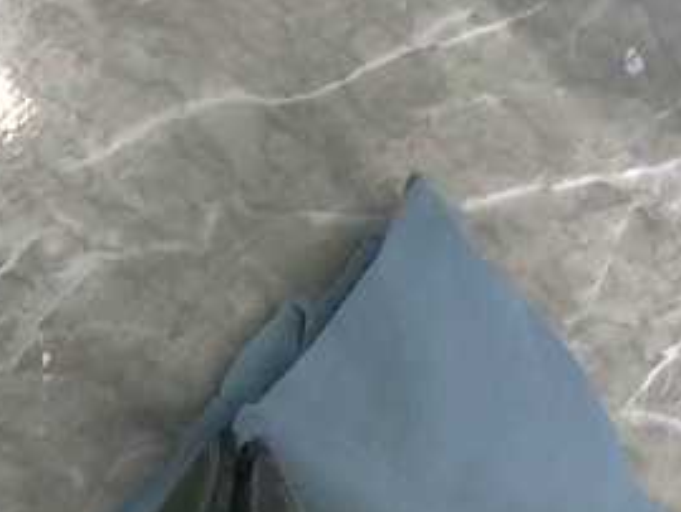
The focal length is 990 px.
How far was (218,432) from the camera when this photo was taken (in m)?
0.242

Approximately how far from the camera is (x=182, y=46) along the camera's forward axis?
234mm

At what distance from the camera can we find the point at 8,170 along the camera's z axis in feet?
0.720

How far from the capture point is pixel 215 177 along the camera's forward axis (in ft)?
0.785

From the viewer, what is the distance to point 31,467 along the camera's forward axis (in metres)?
0.226

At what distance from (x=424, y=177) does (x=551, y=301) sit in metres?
0.054

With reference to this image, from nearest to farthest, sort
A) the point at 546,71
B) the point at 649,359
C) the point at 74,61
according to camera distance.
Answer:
the point at 74,61
the point at 546,71
the point at 649,359

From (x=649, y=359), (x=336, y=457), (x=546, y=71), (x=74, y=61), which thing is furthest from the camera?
(x=649, y=359)

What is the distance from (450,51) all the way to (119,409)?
4.88 inches

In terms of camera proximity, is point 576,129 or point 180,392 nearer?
point 180,392

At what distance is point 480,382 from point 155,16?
122 mm

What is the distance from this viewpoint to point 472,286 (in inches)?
10.22

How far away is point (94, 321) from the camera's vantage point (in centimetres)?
23.0

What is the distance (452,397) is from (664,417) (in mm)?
84

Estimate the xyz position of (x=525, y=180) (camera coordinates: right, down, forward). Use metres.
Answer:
(0.050, -0.020, 0.275)

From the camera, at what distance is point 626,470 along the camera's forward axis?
0.959 feet

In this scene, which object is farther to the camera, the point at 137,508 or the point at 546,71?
the point at 546,71

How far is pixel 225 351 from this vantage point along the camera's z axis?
0.799 ft

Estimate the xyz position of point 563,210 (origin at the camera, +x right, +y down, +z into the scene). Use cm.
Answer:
(6.2, -1.2, 28.1)

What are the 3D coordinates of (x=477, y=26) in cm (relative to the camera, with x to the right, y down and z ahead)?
(3.5, -5.9, 26.5)

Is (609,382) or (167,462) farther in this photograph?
(609,382)

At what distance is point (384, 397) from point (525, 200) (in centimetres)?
6.9

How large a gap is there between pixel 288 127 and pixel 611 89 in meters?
0.097
